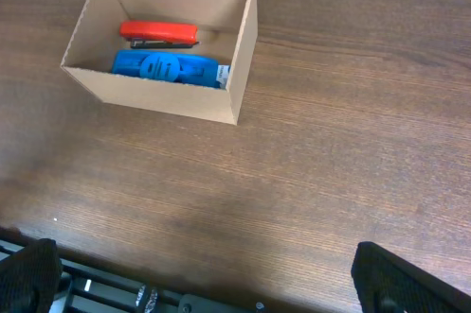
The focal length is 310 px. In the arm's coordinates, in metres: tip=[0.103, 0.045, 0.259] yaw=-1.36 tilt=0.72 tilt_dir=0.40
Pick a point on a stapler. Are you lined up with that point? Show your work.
Stapler: pixel (150, 34)
Spot straight below the gripper: (246, 235)
Gap right in the image ≈ -0.118 m
Gap up in the image ≈ 0.253 m
Image right, in the arm's axes = (cos(yaw), sin(yaw)) = (cos(-1.36), sin(-1.36)) = (0.209, -0.978)
Image up, in the arm's axes = (-sin(yaw), cos(yaw)) = (0.978, 0.209)
Move = gap right · image right + gap up · image up = -0.118 · (0.209, -0.978) + 0.253 · (0.978, 0.209) = (0.223, 0.168) m
Target = tip + move = (0.103, 0.045) + (0.223, 0.168) = (0.326, 0.213) m
Length of the move = √(0.223² + 0.168²) = 0.279 m
Lined up (within 0.02 m)? 0.279 ≥ 0.02, so no
